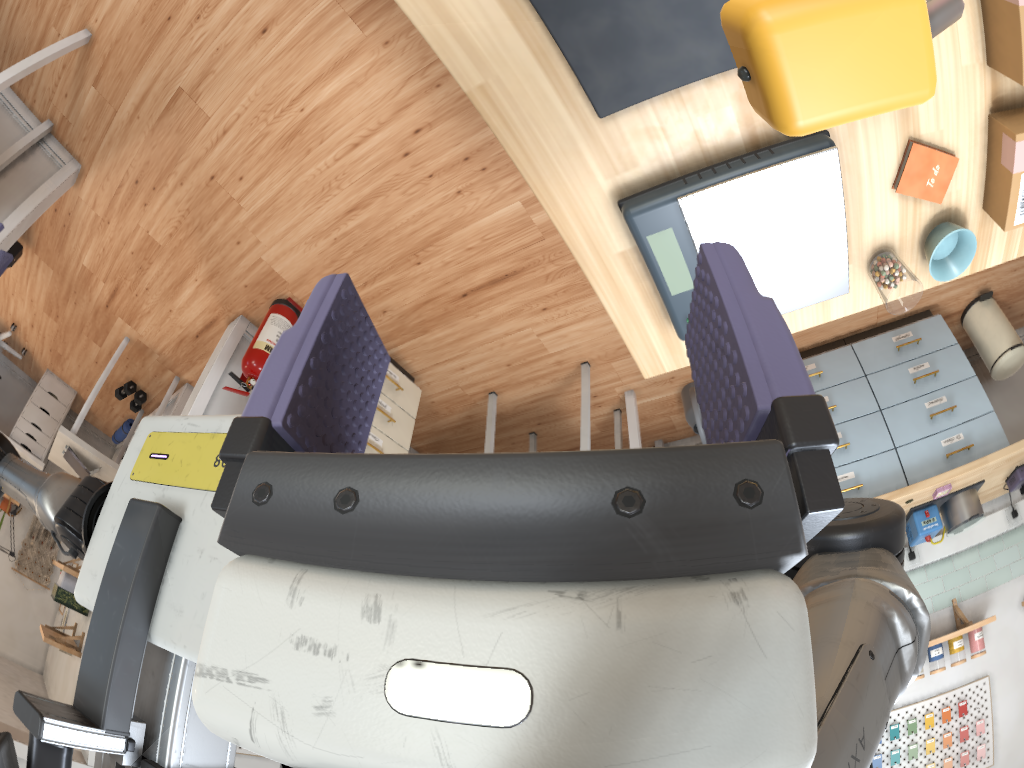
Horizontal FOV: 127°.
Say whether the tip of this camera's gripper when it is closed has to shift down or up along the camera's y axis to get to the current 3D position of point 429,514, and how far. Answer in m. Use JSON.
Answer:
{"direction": "down", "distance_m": 0.042}

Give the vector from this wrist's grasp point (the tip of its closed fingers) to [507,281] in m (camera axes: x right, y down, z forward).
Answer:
(-0.021, -0.367, 1.596)

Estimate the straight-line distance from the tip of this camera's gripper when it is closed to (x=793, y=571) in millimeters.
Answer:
245

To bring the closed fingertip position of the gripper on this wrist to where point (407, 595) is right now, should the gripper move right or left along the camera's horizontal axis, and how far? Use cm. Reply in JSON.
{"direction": "left", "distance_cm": 1.8}

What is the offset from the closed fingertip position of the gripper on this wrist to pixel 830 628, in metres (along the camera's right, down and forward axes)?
(0.118, 0.116, 0.001)

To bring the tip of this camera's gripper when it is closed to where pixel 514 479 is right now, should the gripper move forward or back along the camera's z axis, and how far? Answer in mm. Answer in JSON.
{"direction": "back", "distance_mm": 63}

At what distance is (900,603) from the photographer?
0.440 feet

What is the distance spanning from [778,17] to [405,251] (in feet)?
5.400

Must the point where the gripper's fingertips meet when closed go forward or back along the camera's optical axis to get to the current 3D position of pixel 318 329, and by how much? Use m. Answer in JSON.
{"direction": "back", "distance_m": 0.021}

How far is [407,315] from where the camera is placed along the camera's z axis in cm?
189.8

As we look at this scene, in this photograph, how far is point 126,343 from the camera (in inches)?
82.10

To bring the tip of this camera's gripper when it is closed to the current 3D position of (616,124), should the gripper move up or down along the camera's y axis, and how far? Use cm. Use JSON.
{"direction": "up", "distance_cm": 25.4}

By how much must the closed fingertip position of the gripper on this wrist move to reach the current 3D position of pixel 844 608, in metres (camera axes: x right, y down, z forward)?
(0.133, 0.114, 0.010)

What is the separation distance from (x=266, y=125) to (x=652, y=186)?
1.370m

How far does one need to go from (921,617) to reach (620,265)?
522 mm

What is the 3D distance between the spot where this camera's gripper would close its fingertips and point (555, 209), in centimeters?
43.8

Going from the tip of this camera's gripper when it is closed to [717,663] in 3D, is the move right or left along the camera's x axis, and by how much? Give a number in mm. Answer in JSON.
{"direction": "right", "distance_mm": 21}

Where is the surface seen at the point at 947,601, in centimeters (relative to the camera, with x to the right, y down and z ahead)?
(193.2, 96.5, 122.7)

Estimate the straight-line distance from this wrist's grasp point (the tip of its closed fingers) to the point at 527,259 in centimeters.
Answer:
156.9

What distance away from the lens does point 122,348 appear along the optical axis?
2.054 metres
